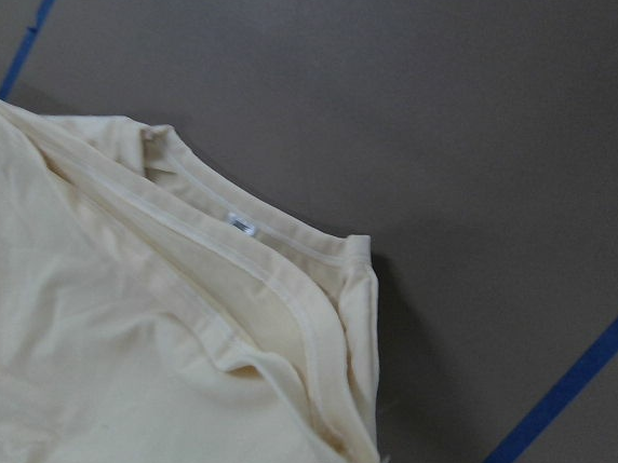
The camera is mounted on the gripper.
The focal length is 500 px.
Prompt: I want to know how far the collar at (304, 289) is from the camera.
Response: 0.239 metres

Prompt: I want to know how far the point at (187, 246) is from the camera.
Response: 0.267 metres

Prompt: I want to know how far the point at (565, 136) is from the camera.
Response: 0.238 metres

